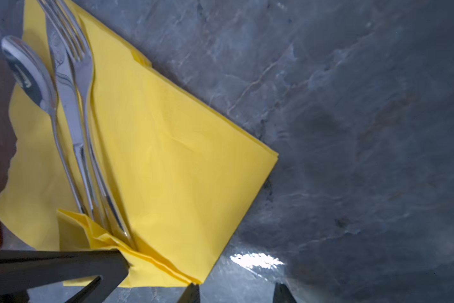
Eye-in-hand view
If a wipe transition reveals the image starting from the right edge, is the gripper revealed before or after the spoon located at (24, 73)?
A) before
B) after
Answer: A
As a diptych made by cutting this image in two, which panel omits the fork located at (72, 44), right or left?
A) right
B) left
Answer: A
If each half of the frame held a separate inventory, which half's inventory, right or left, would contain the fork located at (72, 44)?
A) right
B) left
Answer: B
